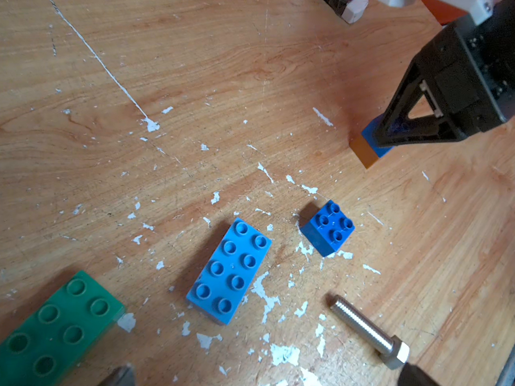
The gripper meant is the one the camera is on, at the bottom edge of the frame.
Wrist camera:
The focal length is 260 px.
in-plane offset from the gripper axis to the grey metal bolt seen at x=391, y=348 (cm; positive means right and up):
9.8, -8.0
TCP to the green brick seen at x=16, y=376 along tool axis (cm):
2.2
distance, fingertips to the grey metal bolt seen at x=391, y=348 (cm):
14.9
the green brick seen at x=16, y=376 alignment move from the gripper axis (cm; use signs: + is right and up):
-12.0, -3.0
